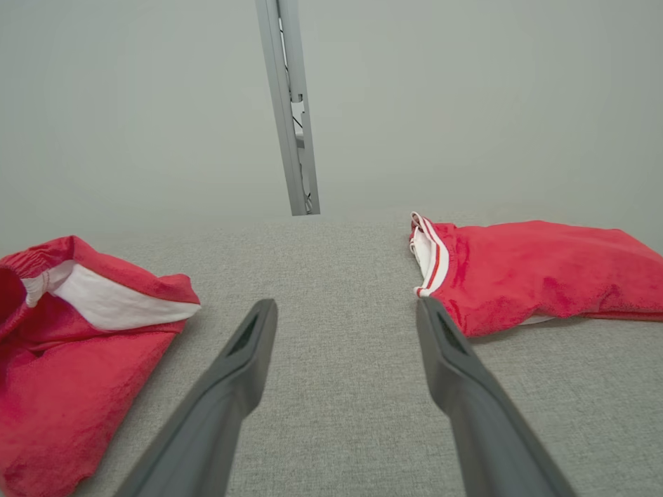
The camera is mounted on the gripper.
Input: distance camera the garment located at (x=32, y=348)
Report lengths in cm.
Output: ~23.1 centimetres
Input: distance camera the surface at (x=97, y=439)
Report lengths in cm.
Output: ~18.2 centimetres
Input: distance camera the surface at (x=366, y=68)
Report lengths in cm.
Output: ~70.5 centimetres
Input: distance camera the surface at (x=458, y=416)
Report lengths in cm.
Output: ~7.1 centimetres
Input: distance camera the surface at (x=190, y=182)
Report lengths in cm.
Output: ~79.5 centimetres
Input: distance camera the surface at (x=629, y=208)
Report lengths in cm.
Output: ~81.1 centimetres
